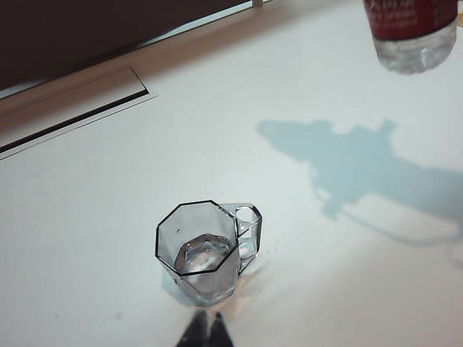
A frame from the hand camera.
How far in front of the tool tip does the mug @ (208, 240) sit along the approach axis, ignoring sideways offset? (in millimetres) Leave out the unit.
260
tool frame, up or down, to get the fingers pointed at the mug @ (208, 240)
down
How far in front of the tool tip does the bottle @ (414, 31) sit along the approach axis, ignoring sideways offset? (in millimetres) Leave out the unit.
248
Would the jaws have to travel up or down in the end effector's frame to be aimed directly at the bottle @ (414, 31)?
up
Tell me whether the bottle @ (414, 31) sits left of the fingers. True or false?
False.
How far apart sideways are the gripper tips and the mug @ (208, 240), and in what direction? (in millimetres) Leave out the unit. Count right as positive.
-35
